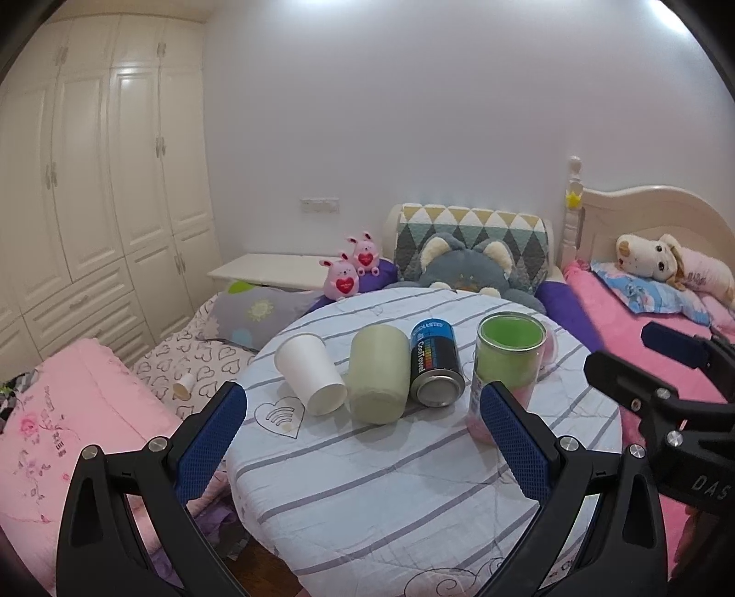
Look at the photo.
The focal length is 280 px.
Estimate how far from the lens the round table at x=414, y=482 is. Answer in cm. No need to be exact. 23 cm.
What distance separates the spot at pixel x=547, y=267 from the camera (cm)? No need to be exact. 96 cm.
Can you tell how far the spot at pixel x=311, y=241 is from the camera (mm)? 1622 mm.
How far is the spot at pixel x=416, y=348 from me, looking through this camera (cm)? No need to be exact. 35 cm.
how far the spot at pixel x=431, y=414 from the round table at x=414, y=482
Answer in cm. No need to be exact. 9 cm.
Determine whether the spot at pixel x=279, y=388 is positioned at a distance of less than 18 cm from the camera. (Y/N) N.
